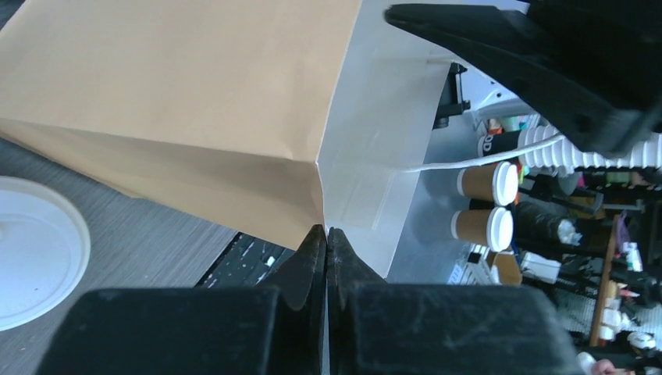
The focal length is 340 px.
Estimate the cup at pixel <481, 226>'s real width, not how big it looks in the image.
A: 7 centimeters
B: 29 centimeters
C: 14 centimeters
A
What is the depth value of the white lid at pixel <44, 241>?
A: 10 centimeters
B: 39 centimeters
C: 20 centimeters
C
